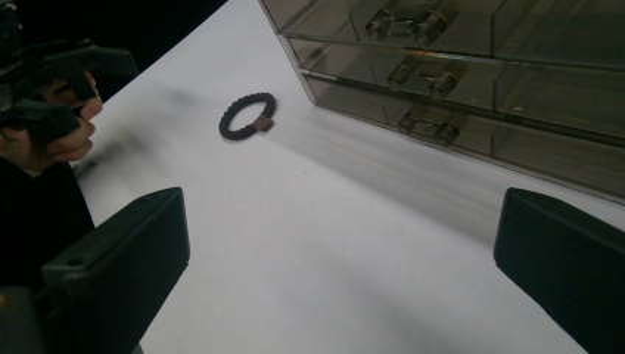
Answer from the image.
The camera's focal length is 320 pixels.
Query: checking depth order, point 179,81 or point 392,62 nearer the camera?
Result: point 392,62
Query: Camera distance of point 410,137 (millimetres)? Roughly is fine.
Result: 217 millimeters
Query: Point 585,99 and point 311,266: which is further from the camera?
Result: point 311,266
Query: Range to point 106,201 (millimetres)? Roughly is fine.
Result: 325 millimeters
